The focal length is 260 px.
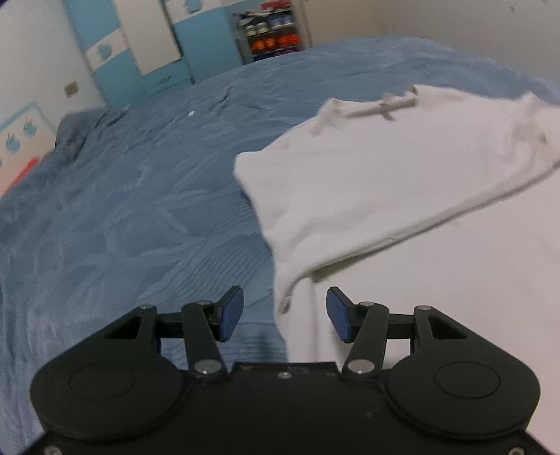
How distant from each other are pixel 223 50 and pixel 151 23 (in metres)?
0.69

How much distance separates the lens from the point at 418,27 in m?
1.95

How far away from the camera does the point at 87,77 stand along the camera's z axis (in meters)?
1.49

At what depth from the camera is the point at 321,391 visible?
0.192ft

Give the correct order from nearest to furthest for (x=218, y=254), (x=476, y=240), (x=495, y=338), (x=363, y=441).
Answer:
(x=363, y=441) → (x=495, y=338) → (x=476, y=240) → (x=218, y=254)

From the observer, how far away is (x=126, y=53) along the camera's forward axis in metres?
1.52

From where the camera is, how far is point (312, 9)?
6.980 ft

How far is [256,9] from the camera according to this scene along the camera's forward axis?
195.7 cm

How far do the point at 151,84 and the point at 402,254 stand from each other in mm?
2356

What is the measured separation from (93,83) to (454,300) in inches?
104.16

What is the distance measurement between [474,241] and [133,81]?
246.5 cm

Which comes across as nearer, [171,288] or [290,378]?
[290,378]

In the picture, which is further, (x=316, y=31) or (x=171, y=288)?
(x=316, y=31)

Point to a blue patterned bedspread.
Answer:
[140,210]

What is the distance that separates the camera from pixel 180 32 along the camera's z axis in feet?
5.12

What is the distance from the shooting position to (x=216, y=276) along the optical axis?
0.28 meters

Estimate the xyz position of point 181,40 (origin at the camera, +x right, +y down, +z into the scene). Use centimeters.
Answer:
(-81.0, -157.6, 160.9)

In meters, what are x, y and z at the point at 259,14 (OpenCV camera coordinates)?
(-0.206, -2.213, 1.972)
